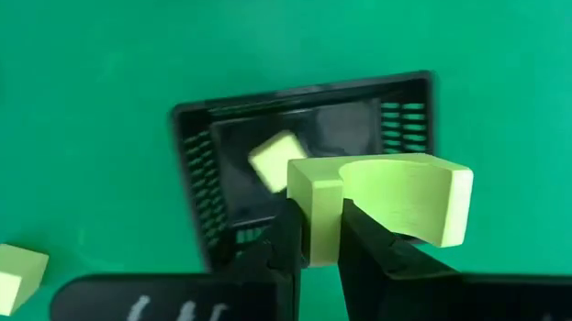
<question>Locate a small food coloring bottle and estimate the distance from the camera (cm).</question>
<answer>The camera can't see the small food coloring bottle from here.</answer>
